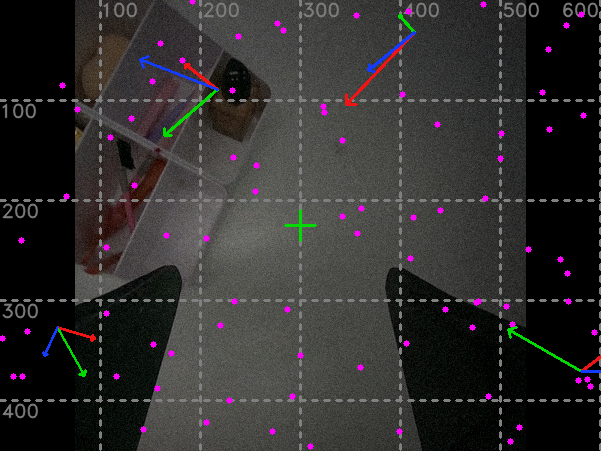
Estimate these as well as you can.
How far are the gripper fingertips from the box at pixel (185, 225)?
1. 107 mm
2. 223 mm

2.

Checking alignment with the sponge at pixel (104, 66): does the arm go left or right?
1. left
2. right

1.

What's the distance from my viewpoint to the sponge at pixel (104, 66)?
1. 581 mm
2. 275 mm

2.

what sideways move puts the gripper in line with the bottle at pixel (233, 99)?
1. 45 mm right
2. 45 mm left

2.

